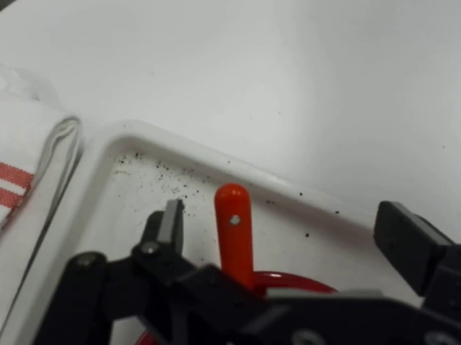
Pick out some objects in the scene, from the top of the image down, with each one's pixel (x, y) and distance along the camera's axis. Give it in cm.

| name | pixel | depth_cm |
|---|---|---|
| orange handle utensil | [232, 201] | 16.1 |
| red bowl | [263, 280] | 21.3 |

